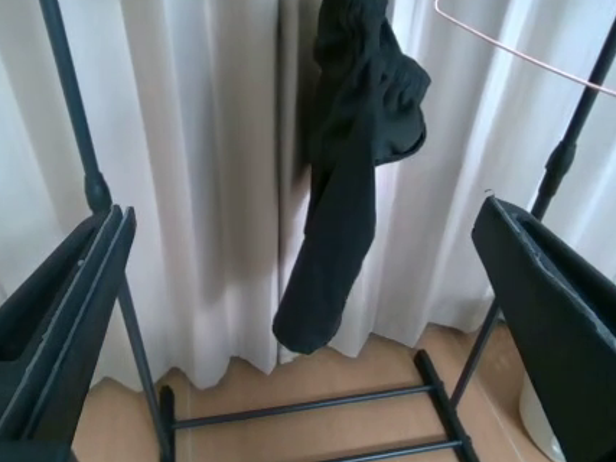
How far is point (163, 31) from where the picture was taken? Round it. Reply in plain English.
By my estimate, point (163, 31) is 0.78 m from the camera.
Which is closer to the camera if you compare point (387, 124) and point (156, 377)? Reply in plain English.
Of point (387, 124) and point (156, 377), the lower depth value goes to point (387, 124).
Between point (452, 149) and point (156, 377), what's the distance? Round it. Reply in plain English.
Between point (452, 149) and point (156, 377), the distance is 1.00 m.
What is the depth value of point (113, 420)? Round it. Reply in plain English.
Looking through the camera, point (113, 420) is about 1.27 m away.
